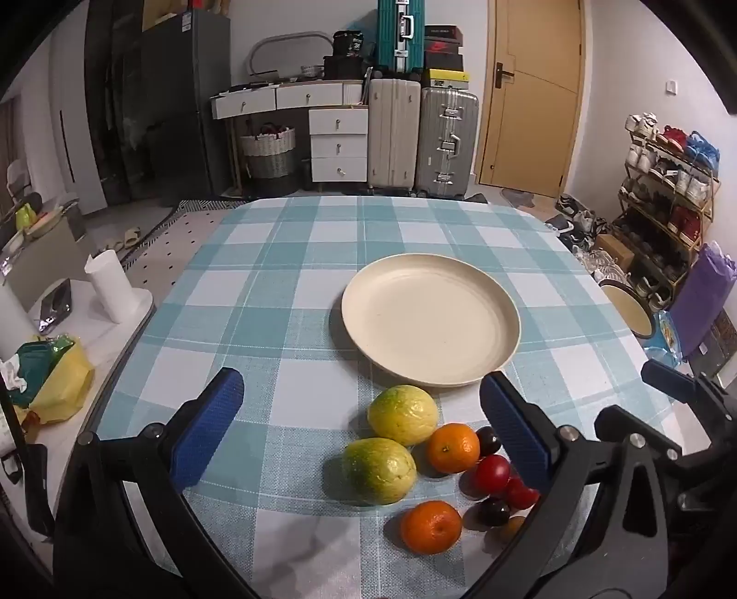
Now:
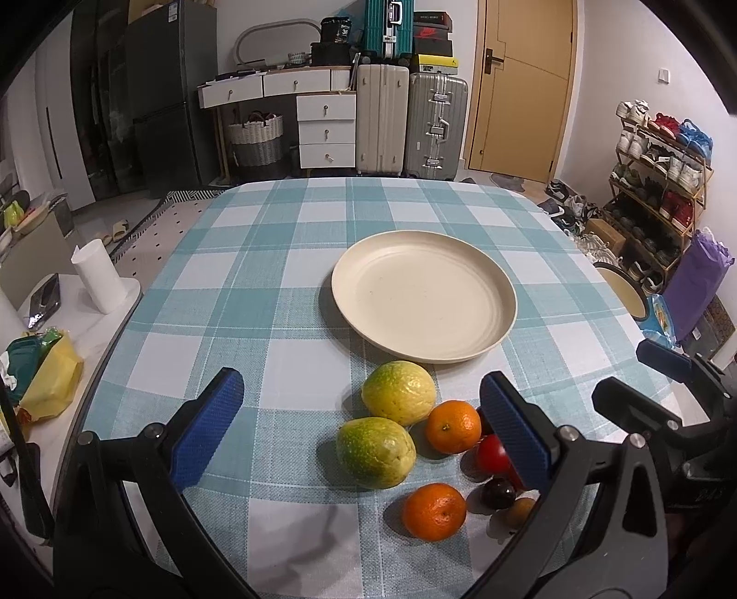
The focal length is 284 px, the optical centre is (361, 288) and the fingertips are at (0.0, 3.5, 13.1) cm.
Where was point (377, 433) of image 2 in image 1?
[380, 453]
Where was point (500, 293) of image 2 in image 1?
[505, 317]
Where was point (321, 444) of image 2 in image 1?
[327, 461]
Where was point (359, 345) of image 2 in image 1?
[366, 368]
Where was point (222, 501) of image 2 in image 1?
[231, 510]
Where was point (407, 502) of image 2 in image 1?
[406, 517]
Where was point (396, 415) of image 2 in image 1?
[399, 437]
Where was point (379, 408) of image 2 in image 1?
[383, 430]
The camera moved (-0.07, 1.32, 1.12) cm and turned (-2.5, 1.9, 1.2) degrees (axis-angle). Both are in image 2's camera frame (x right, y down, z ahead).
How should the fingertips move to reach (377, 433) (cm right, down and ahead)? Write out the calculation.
In image 1: (380, 453)
Lens distortion: too large to triangulate
Depth by eye ≈ 17.2 cm
Right of the camera ≈ 1.1 cm
Down from the camera ≈ 9.7 cm
From the fingertips = (right, down, depth) - fingertips = (1.1, 9.7, 17.2) - (0.0, 3.5, 13.1) = (1.1, 6.2, 4.1) cm
Between the fingers? no
